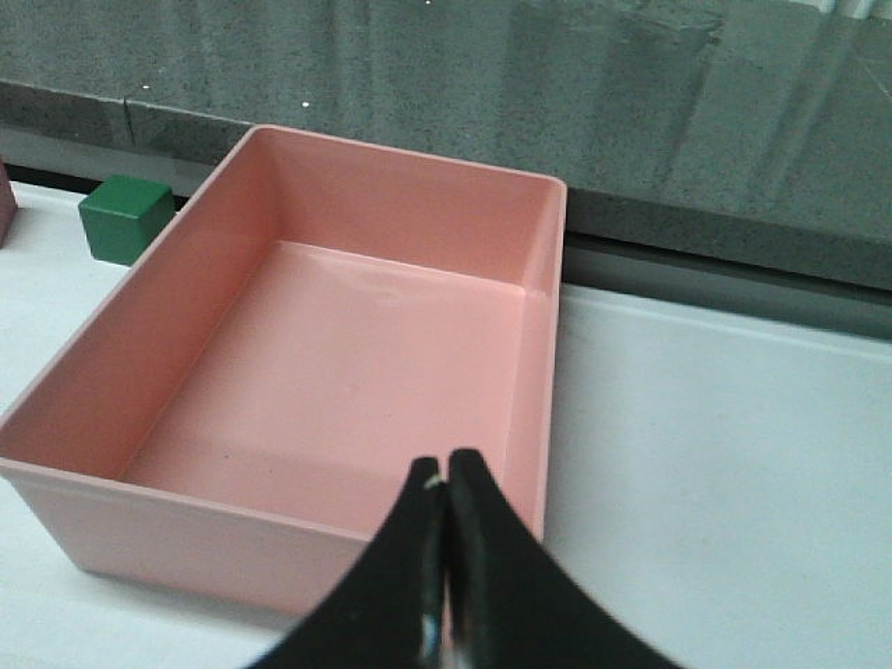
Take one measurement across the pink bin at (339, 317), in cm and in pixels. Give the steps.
Real size ≈ 24.0 cm
Opposite edges: (78, 331), (548, 418)
Apparent size = √((548 − 78)² + (418 − 331)²) = 478 px
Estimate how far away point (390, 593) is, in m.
0.074
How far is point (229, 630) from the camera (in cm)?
34.4
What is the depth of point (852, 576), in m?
0.413
